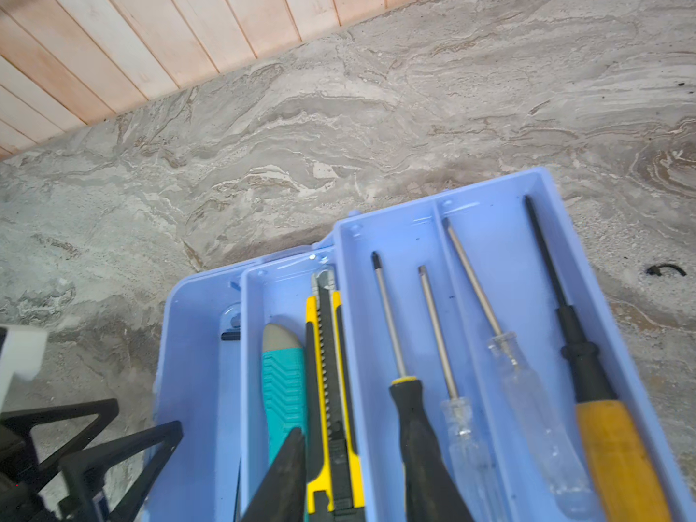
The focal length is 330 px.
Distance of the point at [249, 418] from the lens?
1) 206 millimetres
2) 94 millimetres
1
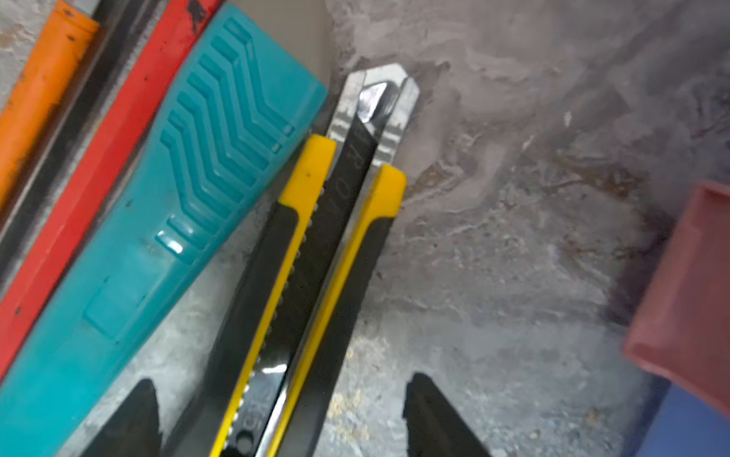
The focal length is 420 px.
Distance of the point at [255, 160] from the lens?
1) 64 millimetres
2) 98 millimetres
2
